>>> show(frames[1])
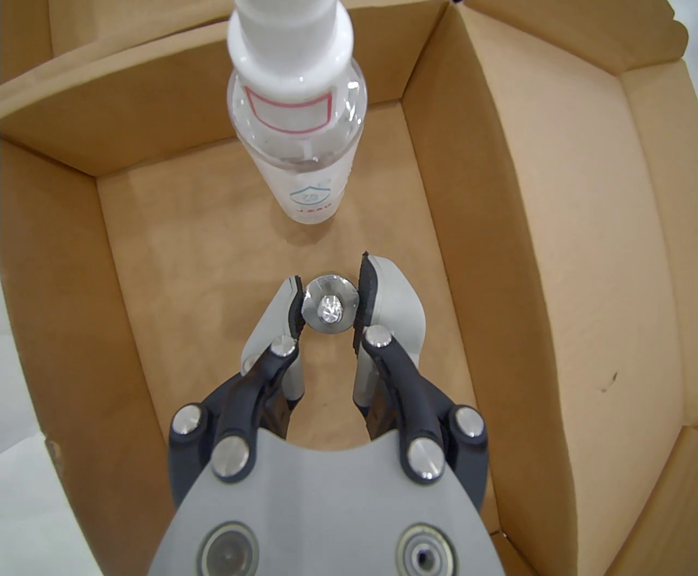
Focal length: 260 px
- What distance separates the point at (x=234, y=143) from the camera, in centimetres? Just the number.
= 16.3
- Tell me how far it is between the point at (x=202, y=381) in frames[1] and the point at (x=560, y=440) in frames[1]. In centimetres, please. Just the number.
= 19.7
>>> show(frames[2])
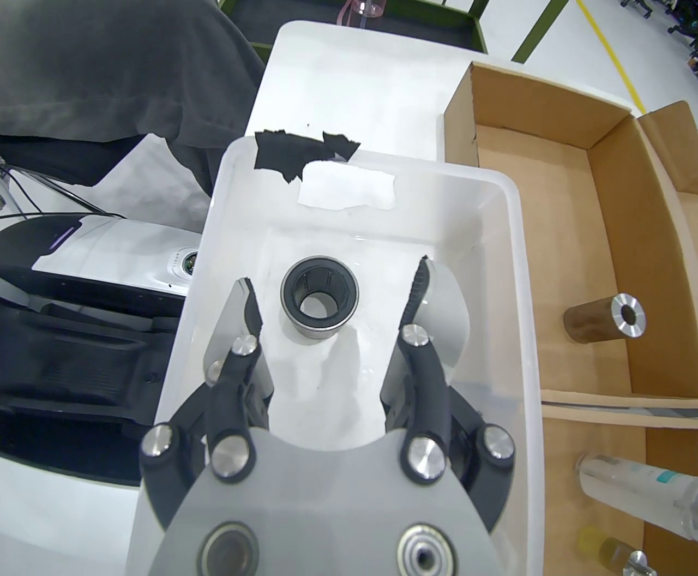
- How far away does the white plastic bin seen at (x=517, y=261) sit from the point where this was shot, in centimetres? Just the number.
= 16.2
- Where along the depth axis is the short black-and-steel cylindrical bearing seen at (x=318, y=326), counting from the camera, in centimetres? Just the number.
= 16.9
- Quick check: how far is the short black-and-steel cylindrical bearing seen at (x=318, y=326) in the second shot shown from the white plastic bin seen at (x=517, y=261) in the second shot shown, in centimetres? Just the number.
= 13.4
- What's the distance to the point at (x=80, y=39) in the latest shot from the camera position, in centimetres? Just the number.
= 26.8
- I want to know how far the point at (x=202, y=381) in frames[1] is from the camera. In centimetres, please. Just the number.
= 16.3
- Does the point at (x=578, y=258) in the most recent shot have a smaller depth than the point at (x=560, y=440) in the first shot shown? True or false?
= false
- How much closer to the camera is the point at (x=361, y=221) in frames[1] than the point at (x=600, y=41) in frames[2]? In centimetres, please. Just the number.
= 144.8
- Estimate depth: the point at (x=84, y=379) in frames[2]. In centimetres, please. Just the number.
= 45.5
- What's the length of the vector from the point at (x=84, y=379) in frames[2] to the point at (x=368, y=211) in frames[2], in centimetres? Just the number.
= 60.5
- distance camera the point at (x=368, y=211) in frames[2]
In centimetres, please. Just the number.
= 22.8
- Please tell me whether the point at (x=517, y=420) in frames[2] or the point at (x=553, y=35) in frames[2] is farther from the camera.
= point at (x=553, y=35) in frames[2]
